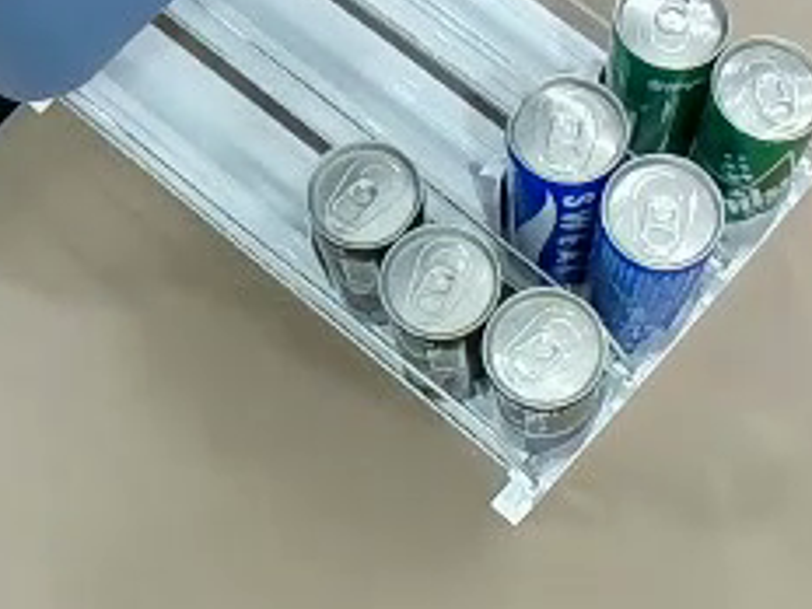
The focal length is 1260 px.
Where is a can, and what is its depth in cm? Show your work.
Position in the image: (565, 138)
Opposite edges: (508, 160), (601, 190)
Size in the image = √((601 - 508)² + (190 - 160)²) = 98 px
Actual size ≈ 4.1 cm
Distance = focal length · actual size / size in the image = 1260 · 4.1 / 98 = 52.7 cm
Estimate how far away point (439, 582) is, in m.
0.627
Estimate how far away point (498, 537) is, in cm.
62.8
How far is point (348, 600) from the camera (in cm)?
62.9
